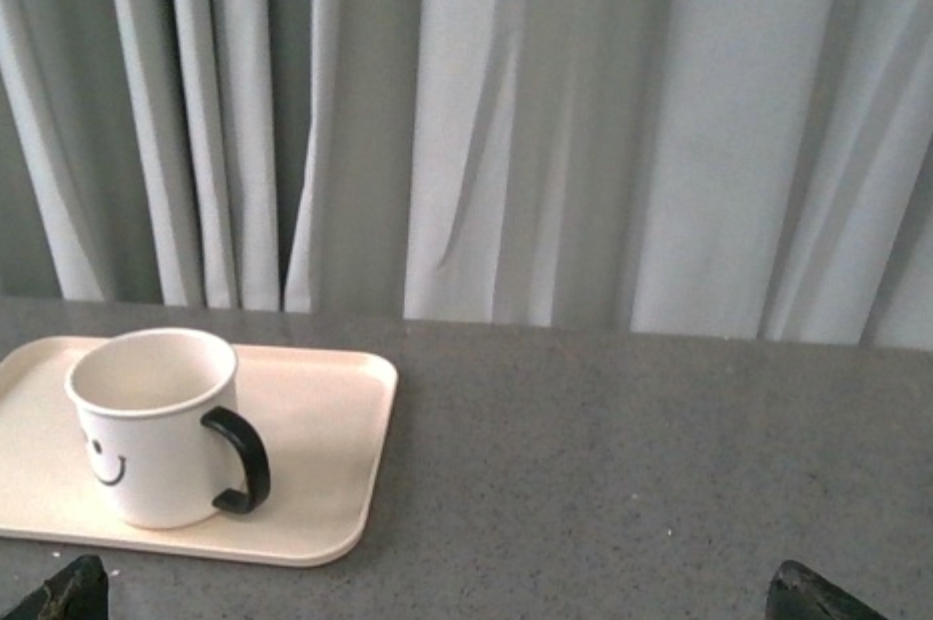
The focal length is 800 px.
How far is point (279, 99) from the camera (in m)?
0.611
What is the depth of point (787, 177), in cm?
55.1
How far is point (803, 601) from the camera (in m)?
0.093
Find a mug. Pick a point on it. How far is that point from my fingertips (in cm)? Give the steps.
Where the fingertips would meet: pixel (435, 582), depth ≈ 10.0 cm
Mug: pixel (175, 455), depth ≈ 42.0 cm
Forward = object depth - fingertip depth = 42.0 - 10.0 = 32.0 cm
Right of the fingertips ≈ -11.2 cm
Down from the fingertips ≈ 0.5 cm
Distance = sqrt(forward^2 + right^2 + down^2) = sqrt(32.0^2 + (-11.2)^2 + 0.5^2) = 33.9 cm
